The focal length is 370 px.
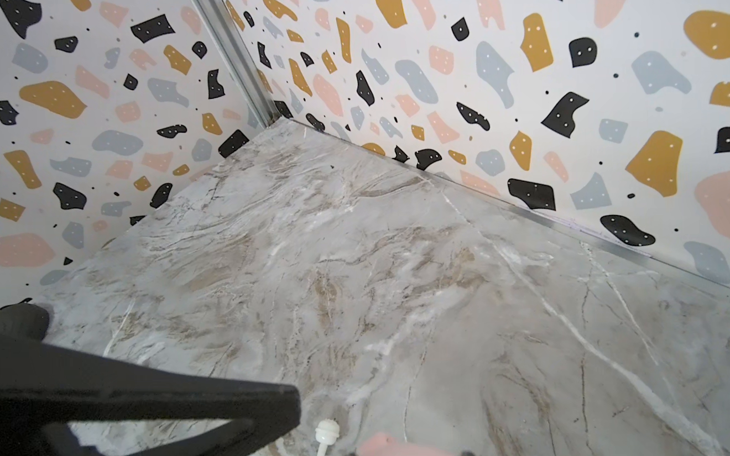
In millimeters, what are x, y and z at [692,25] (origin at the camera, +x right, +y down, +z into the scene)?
(207, -119, 220)

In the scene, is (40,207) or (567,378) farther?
(40,207)

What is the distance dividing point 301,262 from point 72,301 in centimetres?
32.3

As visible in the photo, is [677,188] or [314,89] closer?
[677,188]

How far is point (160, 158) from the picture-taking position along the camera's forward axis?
67.5 centimetres

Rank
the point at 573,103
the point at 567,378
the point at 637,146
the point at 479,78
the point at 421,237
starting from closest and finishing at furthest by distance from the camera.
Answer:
the point at 567,378 → the point at 637,146 → the point at 573,103 → the point at 479,78 → the point at 421,237

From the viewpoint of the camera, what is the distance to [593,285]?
0.998 feet

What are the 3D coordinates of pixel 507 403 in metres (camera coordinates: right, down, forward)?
(0.110, 0.126, 0.264)

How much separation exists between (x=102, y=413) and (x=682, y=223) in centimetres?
38.8

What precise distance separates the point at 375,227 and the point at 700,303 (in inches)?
12.50

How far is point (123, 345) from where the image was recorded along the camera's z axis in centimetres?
44.3

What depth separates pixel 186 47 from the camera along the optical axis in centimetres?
64.9

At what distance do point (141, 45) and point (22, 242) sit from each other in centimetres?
31.7

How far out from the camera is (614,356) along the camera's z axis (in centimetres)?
25.9

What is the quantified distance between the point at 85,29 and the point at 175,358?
0.444 metres

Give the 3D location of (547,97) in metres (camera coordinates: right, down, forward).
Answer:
(0.164, -0.108, 0.323)

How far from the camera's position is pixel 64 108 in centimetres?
58.4

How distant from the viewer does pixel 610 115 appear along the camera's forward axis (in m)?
0.289

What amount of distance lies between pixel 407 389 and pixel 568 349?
0.136 metres

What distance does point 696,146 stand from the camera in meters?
0.251

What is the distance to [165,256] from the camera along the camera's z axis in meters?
0.532

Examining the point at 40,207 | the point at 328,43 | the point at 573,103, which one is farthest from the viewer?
the point at 40,207

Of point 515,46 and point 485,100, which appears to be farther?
point 485,100
